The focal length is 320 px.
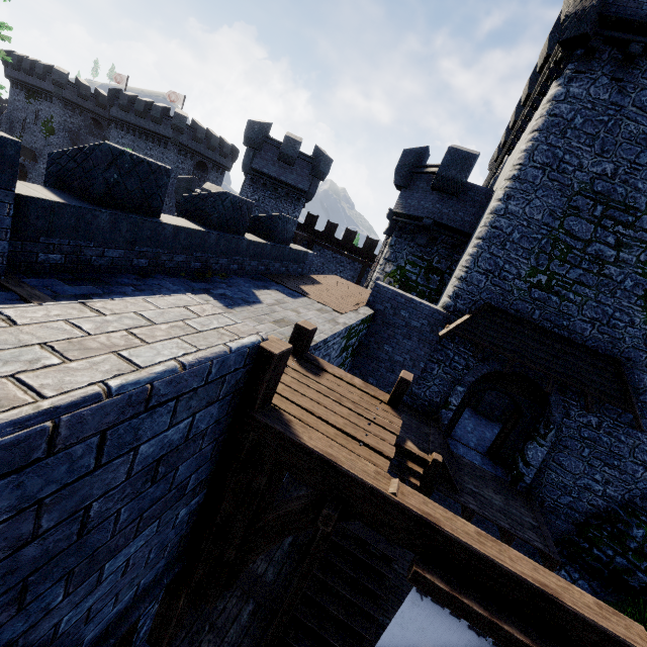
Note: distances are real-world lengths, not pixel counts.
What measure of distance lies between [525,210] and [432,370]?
6278 millimetres

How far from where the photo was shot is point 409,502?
8.29ft

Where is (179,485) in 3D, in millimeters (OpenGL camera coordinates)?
(-1140, -1284, -2561)

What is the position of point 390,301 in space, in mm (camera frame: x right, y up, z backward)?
(2575, 832, -12391)

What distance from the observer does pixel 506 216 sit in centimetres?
1086

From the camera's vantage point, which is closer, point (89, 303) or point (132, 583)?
point (89, 303)

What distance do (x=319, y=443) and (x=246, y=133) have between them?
27389mm

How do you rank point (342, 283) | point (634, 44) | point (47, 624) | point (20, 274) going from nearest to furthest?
1. point (47, 624)
2. point (20, 274)
3. point (634, 44)
4. point (342, 283)

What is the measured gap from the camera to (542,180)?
10398 millimetres

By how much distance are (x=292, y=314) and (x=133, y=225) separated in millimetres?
3598

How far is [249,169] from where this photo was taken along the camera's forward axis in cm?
2531

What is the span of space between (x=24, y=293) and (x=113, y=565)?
3.43m

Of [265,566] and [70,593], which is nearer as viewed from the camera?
[70,593]

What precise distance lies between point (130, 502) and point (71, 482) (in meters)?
0.66

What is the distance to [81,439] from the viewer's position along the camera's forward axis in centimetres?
144

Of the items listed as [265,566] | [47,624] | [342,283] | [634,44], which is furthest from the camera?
[342,283]

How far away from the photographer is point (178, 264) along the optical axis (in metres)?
7.04

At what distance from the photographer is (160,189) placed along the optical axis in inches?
242

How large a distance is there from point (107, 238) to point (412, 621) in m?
6.31

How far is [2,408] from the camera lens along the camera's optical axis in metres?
1.19

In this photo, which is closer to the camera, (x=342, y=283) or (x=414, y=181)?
(x=342, y=283)

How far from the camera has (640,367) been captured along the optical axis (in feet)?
33.5

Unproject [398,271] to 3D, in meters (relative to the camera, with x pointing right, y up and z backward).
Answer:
(4.07, 2.82, -17.50)
